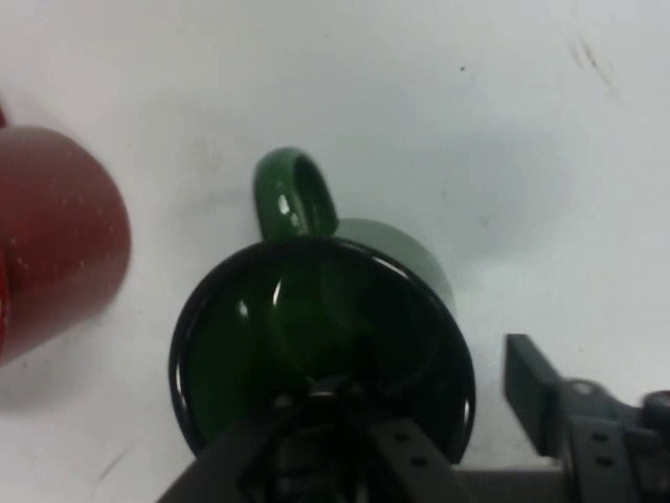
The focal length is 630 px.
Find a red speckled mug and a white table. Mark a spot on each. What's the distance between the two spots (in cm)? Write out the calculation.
Red speckled mug: at (53, 231), depth ≈ 23.4 cm
White table: at (470, 105), depth ≈ 24.5 cm
Gap in the image plane ≈ 16.2 cm
Depth gap = 24.5 - 23.4 = 1.1 cm
Total distance = sqrt(gap in the image plane^2 + depth gap^2) = sqrt(16.2^2 + 1.1^2) = 16.2 cm
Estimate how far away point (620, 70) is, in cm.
23.3
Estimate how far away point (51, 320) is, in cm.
24.0
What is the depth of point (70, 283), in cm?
24.5
